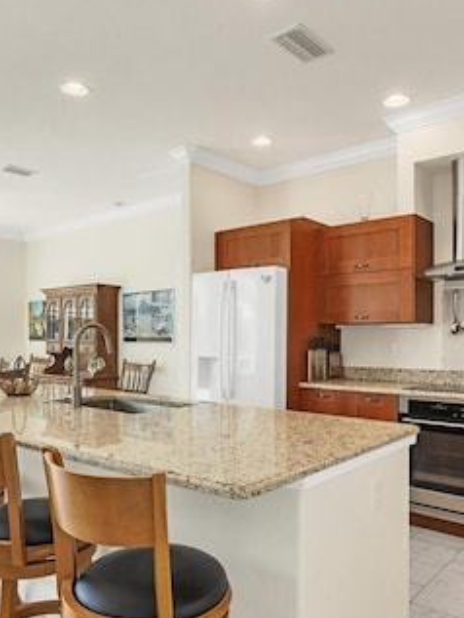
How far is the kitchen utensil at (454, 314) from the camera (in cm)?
411.3
